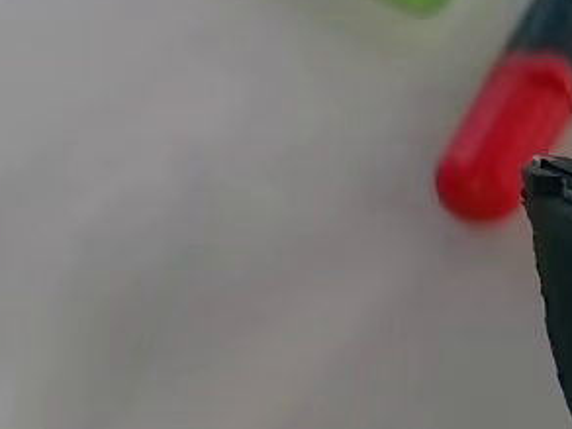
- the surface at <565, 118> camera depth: 15.3 centimeters.
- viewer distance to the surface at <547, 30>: 15.7 centimeters.
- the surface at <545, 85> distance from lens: 15.1 centimeters.
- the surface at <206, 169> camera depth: 16.1 centimeters.
